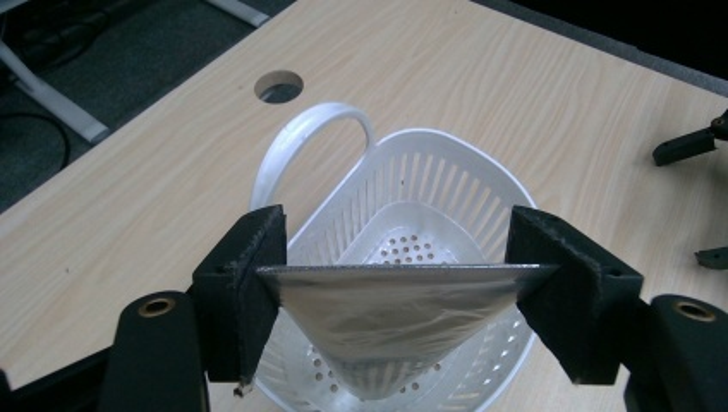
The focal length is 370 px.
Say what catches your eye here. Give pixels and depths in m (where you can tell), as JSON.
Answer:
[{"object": "pouch", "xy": [390, 323]}, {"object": "basket", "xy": [447, 181], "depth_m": 0.239}]

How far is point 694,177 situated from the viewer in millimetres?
326

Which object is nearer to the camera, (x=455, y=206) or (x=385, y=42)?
(x=455, y=206)

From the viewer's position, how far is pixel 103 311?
0.261 metres

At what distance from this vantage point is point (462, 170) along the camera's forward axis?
224mm

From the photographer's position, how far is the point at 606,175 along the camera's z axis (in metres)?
0.327

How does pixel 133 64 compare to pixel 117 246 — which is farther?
pixel 133 64

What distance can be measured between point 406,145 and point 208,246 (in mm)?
173

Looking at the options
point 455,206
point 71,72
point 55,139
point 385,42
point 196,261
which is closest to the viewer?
point 455,206

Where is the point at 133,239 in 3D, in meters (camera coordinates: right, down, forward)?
(-0.181, 0.026, 0.290)

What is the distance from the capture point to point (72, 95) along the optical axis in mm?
1277

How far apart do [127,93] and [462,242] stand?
141.4cm

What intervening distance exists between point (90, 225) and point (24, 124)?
1.311 meters

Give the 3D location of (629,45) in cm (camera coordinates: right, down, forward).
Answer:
(84.1, -51.1, 117.3)

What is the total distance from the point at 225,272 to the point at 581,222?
309 mm

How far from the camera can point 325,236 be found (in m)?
0.207

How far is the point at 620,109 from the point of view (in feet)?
1.208

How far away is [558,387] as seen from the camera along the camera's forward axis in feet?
0.786
